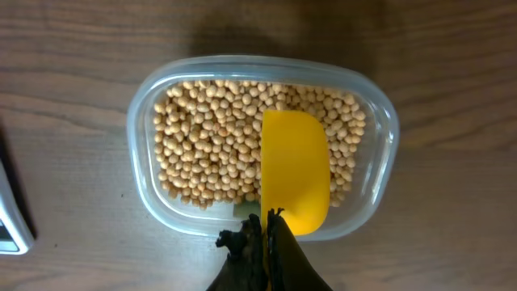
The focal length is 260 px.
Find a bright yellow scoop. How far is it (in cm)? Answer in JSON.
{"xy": [295, 168], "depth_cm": 11.5}
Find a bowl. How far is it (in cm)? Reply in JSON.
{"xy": [264, 69], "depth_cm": 14.2}
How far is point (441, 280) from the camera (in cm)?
31.2
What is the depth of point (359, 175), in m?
0.18
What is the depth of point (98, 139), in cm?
23.2
